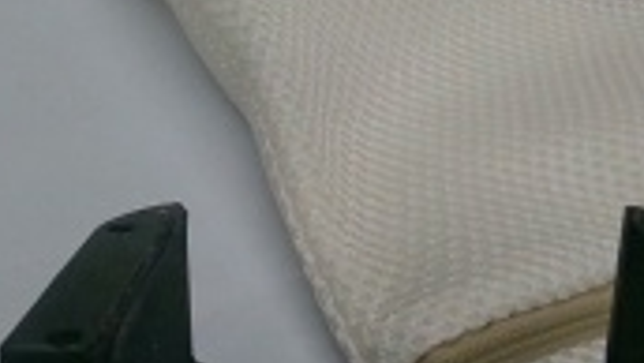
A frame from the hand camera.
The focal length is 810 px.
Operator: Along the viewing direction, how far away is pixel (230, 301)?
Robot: Somewhere near 16.1 centimetres.
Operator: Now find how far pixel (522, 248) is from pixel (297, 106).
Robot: It comes to 6.4 centimetres.
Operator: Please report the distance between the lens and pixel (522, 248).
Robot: The depth is 17.0 centimetres.
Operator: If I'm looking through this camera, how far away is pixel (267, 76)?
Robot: 20.0 centimetres, roughly.
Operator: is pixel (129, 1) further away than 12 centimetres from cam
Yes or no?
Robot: Yes
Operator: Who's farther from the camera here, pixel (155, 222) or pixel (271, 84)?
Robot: Pixel (271, 84) sits farther back.
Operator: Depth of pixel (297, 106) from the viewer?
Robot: 19.7 centimetres, roughly.
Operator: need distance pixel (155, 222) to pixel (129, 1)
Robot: Best guess: 14.8 centimetres.
